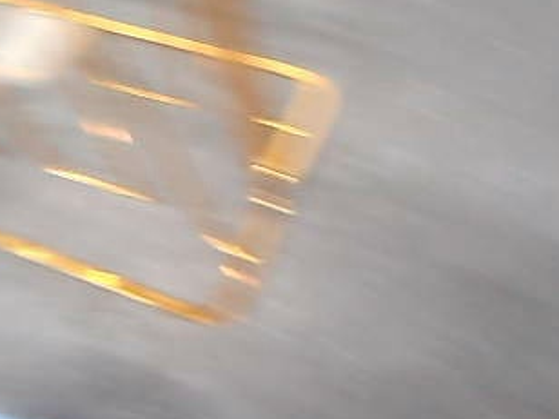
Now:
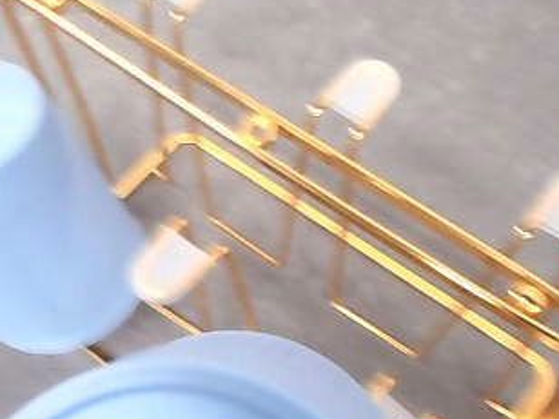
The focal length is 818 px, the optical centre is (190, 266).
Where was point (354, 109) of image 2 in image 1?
out of view
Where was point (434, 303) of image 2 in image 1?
[209, 60]
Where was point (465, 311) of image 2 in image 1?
[239, 57]
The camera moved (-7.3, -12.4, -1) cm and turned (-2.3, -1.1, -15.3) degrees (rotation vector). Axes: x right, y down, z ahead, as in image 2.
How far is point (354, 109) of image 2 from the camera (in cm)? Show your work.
Same point in image 1: out of view, so can't triangulate
Depth ≈ 28.1 cm
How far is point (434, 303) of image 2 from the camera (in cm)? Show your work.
Same point in image 1: (209, 60)
Lens distortion: small
With the camera's turn undone = (209, 60) rotated by (2.3, 1.1, 15.3) degrees = (284, 39)
Disparity in y = 39 − 303 = -264 px
Pixels from centre = 39 − 266 = -227 px
Depth = (focal length × move down − pixels from centre × move ahead) ÷ disparity = (818 × (-12.4) − (-227) × (-1)) ÷ (-264) = (-10143.2 − 227) ÷ (-264) = -10370.2 ÷ (-264) = 39.3 cm
